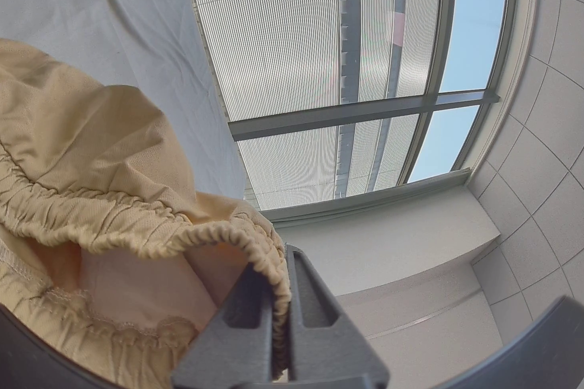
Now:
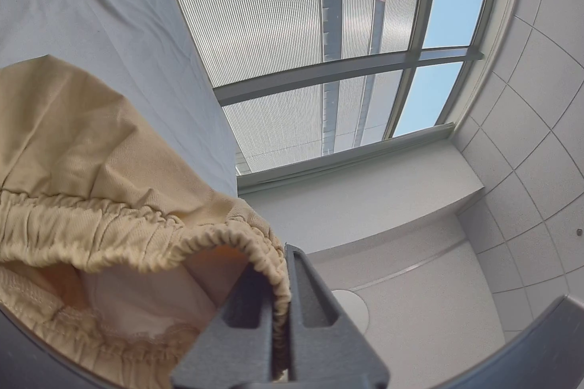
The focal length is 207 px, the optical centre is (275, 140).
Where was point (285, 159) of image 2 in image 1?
[295, 200]
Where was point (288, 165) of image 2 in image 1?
[297, 206]
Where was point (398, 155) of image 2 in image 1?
[413, 201]
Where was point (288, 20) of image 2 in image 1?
[307, 61]
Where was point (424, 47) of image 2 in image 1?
[440, 91]
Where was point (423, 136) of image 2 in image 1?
[438, 182]
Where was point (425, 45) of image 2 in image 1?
[441, 89]
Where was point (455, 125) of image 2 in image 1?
[471, 171]
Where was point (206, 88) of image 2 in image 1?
[221, 121]
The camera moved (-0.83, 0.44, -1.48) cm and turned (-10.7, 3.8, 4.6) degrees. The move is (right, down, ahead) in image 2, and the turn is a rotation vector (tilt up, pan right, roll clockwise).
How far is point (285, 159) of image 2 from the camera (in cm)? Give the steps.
In image 1: (295, 200)
Lens distortion: small
Without the rotation = (295, 200) rotated by (10.7, -3.8, -4.6) degrees = (284, 158)
Disparity in x = 284 − 285 = -1 px, too small to triangulate
Depth ≈ 207.6 cm
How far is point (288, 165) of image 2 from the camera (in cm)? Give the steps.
In image 1: (297, 206)
Lens distortion: small
Without the rotation = (297, 206) rotated by (10.7, -3.8, -4.6) degrees = (286, 164)
Disparity in x = 286 − 288 = -2 px, too small to triangulate
Depth ≈ 203.3 cm
